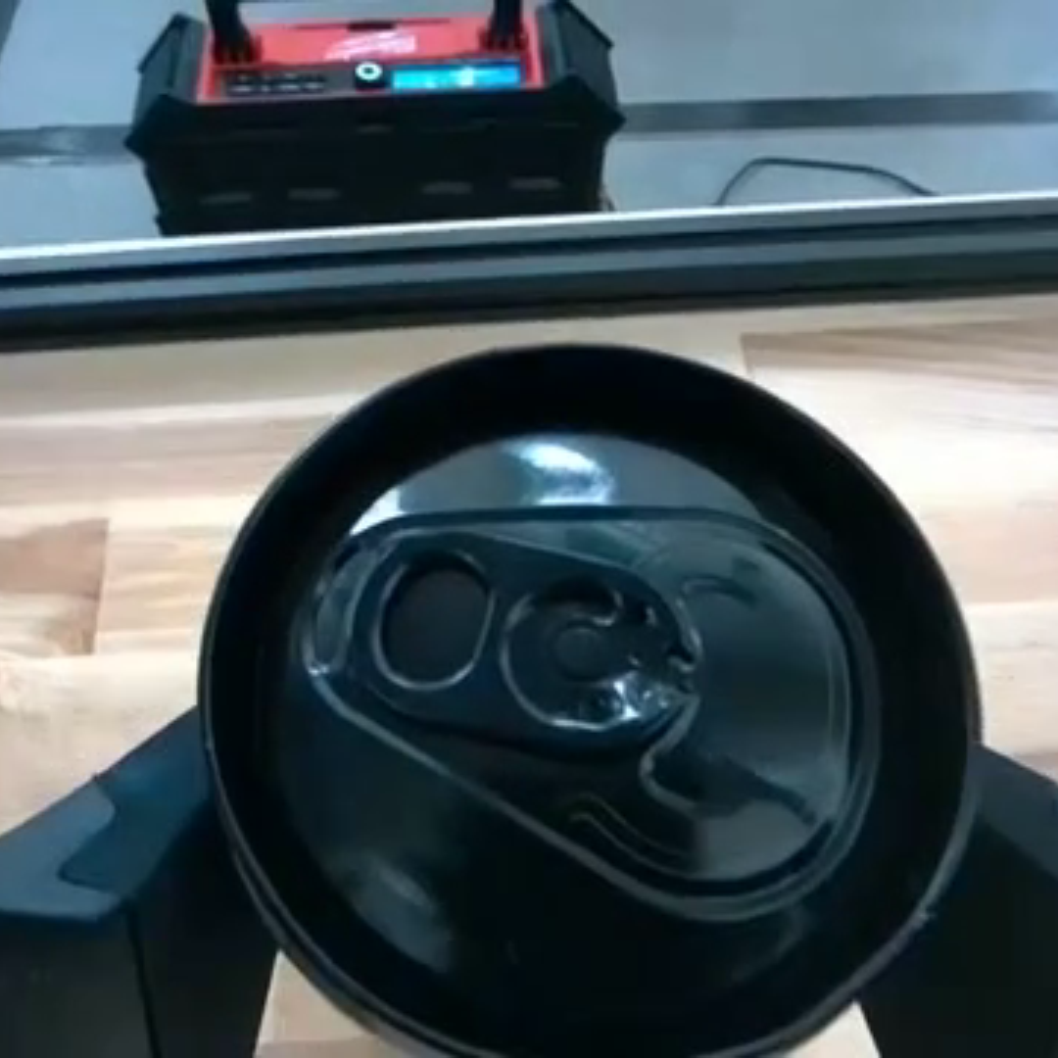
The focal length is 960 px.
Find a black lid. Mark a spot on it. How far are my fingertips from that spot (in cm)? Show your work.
Where the fingertips would meet: pixel (547, 706), depth ≈ 11.0 cm
Black lid: pixel (583, 650), depth ≈ 7.2 cm
Forward = object depth - fingertip depth = 7.2 - 11.0 = -3.8 cm
Right of the fingertips ≈ -0.1 cm
Down from the fingertips ≈ -1.1 cm
Distance = √(forward² + right² + down²) = √((-3.8)² + (-0.1)² + (-1.1)²) = 4.0 cm
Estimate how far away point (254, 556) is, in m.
0.080
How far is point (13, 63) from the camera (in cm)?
163.5
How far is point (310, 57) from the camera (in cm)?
103.3
